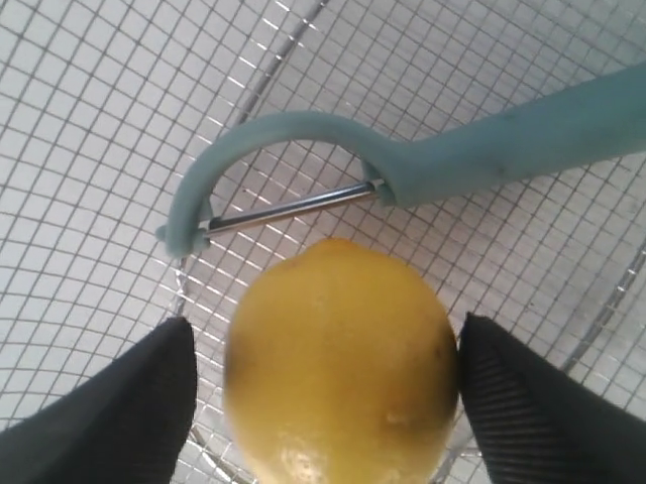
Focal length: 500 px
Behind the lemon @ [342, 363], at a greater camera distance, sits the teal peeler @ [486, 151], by 3.0 cm.
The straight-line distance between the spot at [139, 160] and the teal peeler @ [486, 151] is 9.7 cm.
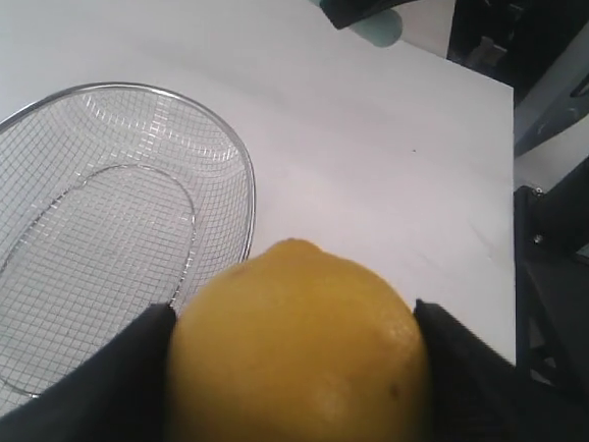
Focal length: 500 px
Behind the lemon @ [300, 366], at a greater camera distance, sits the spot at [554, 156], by 109.4 cm.
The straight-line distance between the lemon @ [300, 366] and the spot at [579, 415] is 4.2 cm.
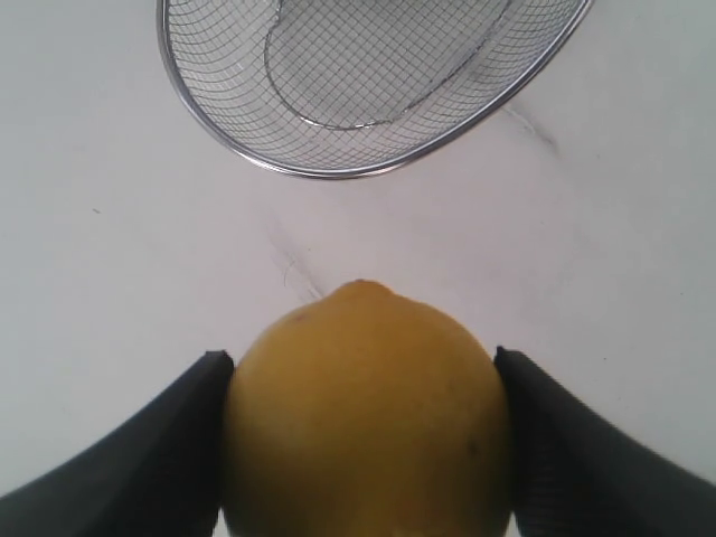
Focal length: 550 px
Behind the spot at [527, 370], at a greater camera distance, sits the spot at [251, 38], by 26.3 cm.
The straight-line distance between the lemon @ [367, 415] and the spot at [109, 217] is 31.4 cm.
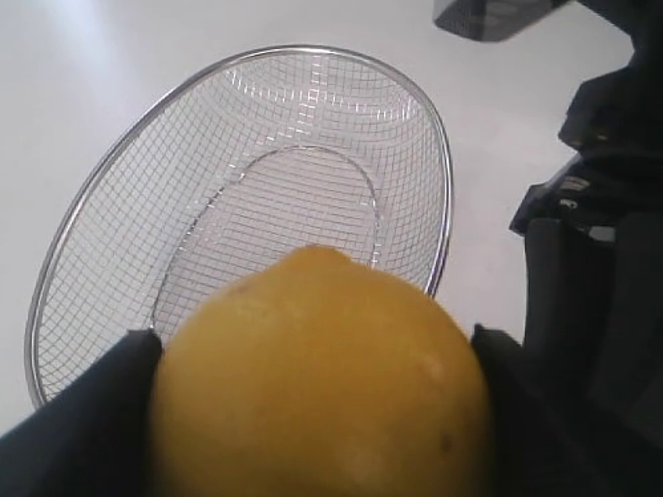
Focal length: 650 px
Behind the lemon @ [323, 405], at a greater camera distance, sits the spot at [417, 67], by 43.8 cm.
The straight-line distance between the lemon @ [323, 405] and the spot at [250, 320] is 1.7 cm.
